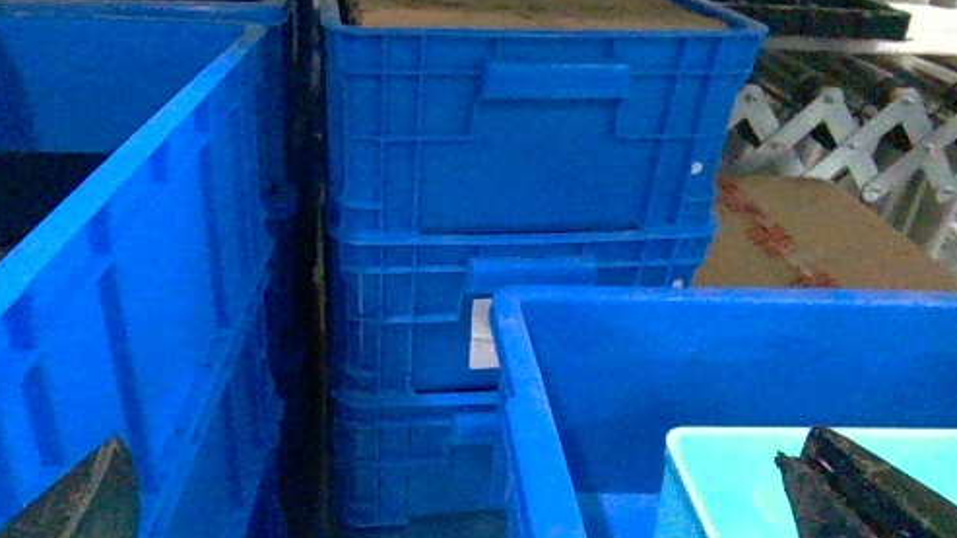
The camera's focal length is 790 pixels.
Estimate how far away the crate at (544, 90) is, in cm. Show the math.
True span ~ 30.9 cm
Opposite edges: (326, 94), (740, 88)
Apparent span = sqrt((740 - 326)**2 + (94 - 88)**2) = 414 px
Depth = focal length * true span / apparent span = 790 * 30.9 / 414 = 59.0 cm
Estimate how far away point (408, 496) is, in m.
0.765
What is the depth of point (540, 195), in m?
0.615
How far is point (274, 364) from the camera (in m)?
0.671
